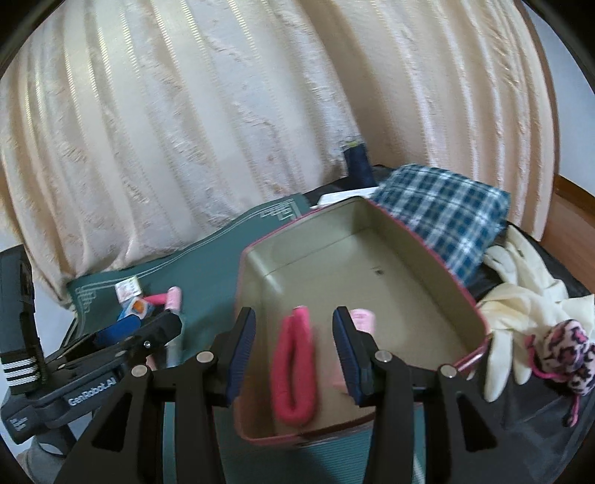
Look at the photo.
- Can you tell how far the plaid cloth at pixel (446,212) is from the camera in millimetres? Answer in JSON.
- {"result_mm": 210}
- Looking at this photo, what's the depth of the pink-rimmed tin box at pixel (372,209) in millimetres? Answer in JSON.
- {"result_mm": 259}
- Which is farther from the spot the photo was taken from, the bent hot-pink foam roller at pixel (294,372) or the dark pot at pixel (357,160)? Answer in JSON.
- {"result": "dark pot"}
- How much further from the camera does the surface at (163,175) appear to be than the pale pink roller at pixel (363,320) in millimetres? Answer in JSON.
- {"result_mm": 217}
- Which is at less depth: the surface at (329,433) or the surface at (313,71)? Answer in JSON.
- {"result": "surface at (329,433)"}
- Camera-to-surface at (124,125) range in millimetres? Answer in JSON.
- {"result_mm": 309}
